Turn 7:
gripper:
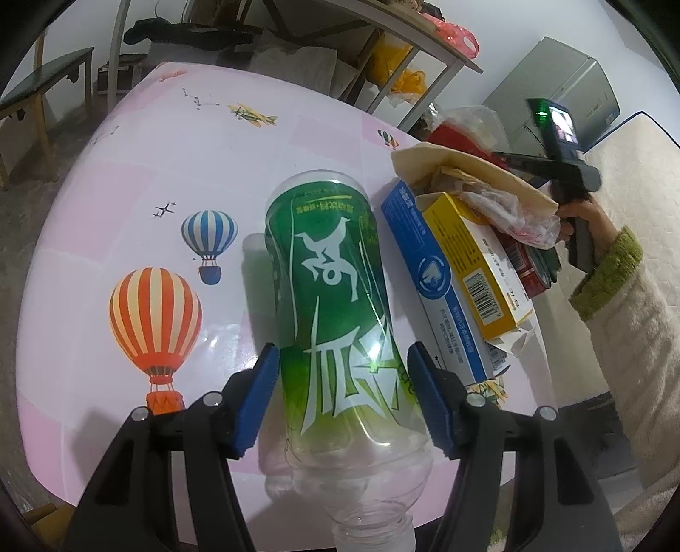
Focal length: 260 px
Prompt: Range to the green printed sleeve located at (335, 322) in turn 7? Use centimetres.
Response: 11.3

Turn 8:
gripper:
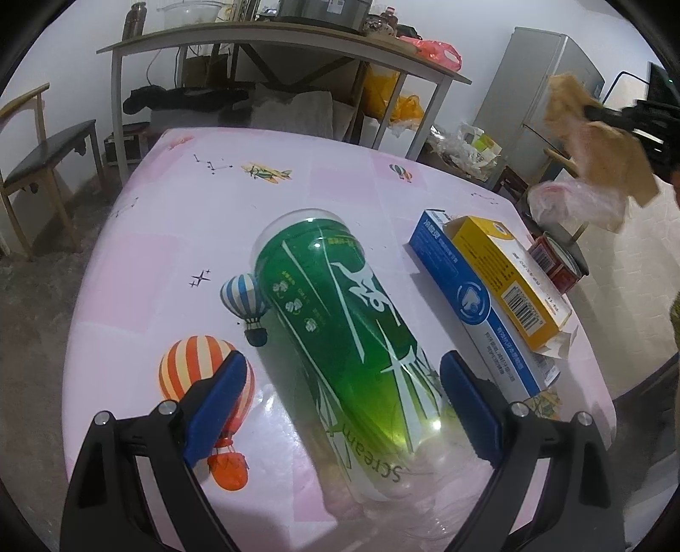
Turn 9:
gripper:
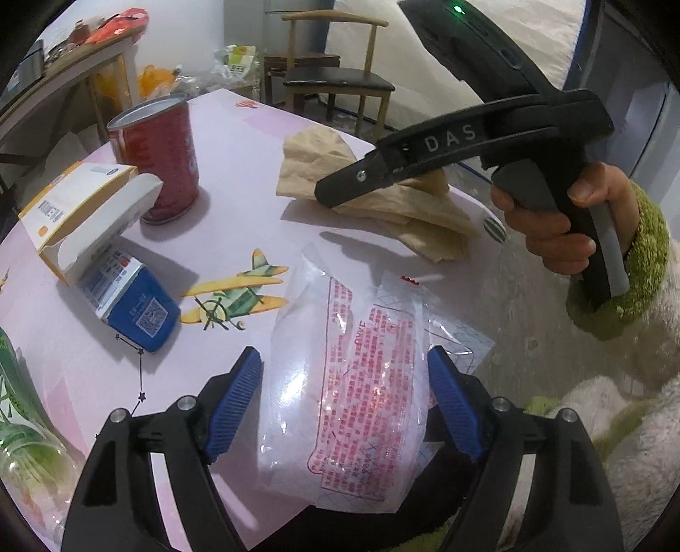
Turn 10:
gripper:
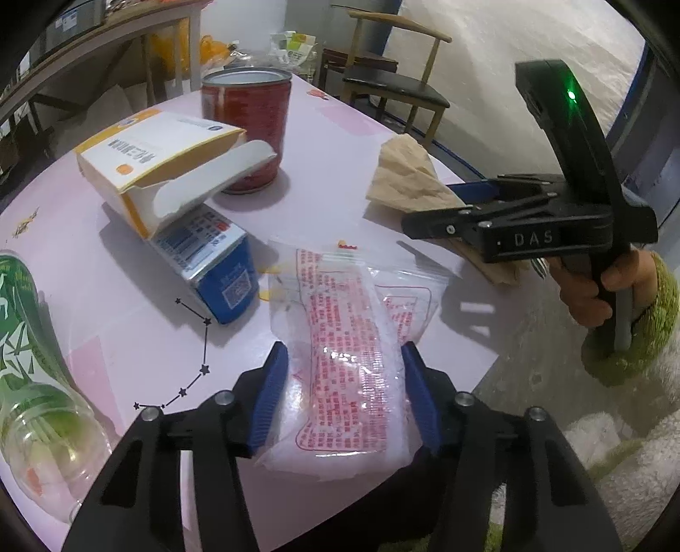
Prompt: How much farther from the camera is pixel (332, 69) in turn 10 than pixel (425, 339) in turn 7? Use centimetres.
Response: 81.4

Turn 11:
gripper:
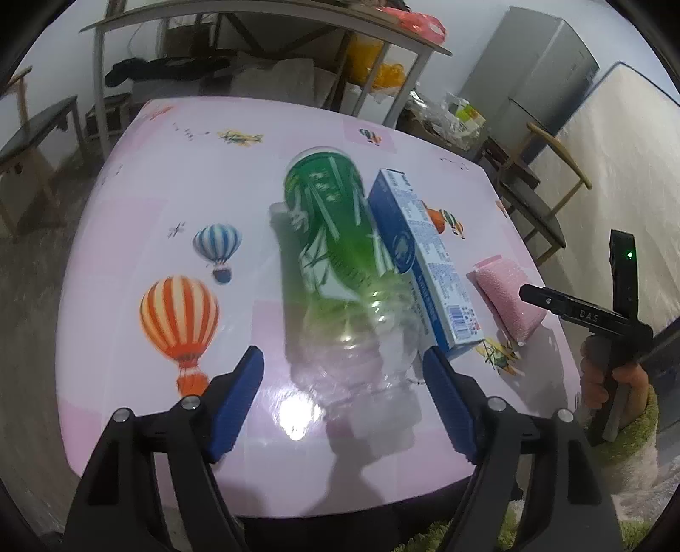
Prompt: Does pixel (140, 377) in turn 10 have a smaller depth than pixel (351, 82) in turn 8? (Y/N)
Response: Y

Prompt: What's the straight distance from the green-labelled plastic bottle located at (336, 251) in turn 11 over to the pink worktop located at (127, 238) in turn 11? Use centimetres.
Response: 18.4

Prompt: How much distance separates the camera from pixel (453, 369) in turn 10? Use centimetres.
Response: 13.4

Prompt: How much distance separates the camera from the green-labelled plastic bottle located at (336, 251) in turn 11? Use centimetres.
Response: 15.4

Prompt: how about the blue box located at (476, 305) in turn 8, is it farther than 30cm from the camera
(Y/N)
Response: N

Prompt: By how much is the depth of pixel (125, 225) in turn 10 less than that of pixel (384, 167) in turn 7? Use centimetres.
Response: 17.3

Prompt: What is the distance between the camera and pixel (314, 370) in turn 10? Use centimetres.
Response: 10.7

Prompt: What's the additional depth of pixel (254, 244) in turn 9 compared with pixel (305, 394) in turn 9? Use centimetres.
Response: 6.2

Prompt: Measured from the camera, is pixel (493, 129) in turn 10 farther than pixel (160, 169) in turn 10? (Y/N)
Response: Y

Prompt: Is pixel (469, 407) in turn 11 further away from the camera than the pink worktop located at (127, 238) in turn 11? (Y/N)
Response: N

